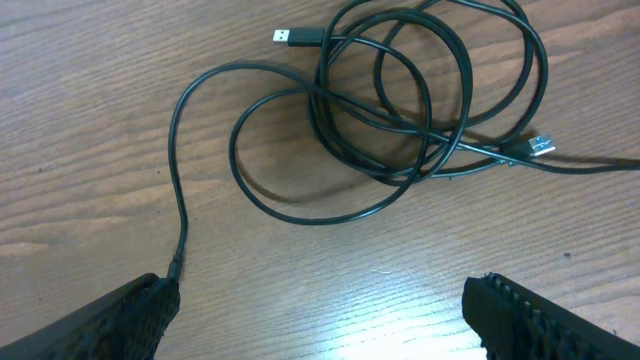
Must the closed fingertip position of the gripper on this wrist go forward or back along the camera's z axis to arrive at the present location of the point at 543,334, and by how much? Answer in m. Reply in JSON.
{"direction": "back", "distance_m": 0.027}

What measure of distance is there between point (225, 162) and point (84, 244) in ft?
0.456

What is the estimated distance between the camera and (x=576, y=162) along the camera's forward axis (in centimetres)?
23.1

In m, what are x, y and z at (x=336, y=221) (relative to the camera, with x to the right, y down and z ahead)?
(0.009, 0.028, 0.218)

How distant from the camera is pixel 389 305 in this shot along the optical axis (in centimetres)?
23.6

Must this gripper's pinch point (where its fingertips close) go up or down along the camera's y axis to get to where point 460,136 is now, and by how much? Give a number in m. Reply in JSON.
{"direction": "up", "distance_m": 0.064}

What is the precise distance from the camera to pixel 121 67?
28.3 cm

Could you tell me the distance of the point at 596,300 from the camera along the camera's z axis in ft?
0.723

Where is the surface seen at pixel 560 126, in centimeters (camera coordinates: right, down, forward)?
(17.4, -3.9, 23.5)

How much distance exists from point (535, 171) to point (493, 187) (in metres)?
0.032

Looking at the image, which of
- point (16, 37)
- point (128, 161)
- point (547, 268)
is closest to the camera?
point (547, 268)

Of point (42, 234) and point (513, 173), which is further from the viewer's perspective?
point (42, 234)

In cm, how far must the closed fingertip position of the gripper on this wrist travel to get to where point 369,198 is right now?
15.6

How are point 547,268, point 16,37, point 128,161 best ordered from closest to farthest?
point 547,268 → point 128,161 → point 16,37

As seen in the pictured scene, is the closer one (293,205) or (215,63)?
(293,205)

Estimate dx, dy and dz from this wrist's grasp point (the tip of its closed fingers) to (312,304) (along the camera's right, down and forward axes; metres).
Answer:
(-0.007, 0.059, 0.147)

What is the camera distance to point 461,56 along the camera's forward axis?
241mm

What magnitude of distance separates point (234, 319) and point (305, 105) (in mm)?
175

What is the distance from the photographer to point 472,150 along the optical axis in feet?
0.733

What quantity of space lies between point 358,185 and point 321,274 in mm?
72

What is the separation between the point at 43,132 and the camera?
0.285m

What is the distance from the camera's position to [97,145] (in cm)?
27.7

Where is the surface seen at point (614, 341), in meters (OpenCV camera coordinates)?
(0.055, 0.031, 0.061)

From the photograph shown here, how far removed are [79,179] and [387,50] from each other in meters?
0.279

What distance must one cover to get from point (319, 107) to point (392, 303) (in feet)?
0.517

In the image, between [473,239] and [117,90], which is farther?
[117,90]

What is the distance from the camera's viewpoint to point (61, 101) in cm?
28.6
